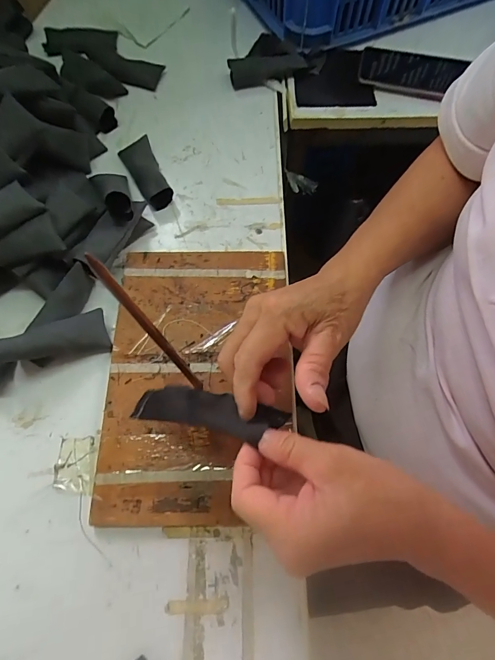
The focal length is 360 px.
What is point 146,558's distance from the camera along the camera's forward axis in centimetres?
30.7

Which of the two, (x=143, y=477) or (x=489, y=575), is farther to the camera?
(x=143, y=477)

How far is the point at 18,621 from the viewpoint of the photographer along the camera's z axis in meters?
0.295

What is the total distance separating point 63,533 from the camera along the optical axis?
317 millimetres

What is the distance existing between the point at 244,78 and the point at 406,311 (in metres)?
0.394

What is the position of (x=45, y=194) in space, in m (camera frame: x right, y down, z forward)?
(-0.214, -0.143, 0.385)

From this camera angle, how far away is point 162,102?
501 millimetres

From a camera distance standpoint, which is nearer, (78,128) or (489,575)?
(489,575)

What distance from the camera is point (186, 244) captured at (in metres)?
0.423

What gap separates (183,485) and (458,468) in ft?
0.729

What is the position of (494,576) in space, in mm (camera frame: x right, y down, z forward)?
(129, 129, 190)

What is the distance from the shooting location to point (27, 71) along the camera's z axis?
0.397m

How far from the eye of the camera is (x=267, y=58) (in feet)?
1.659

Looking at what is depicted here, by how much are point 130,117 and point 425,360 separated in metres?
0.473

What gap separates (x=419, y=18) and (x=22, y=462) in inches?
30.68

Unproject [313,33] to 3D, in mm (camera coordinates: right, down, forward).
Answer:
(89, -403, 494)

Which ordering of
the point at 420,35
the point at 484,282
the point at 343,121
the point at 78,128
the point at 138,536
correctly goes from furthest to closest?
1. the point at 420,35
2. the point at 343,121
3. the point at 78,128
4. the point at 138,536
5. the point at 484,282

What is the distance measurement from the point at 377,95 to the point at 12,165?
45.8cm

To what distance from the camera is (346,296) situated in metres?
0.239

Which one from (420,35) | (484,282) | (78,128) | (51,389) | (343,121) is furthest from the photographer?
(420,35)

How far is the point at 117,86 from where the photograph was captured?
0.500m

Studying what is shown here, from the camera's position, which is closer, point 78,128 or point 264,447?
point 264,447

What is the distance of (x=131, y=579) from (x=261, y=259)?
0.323 meters
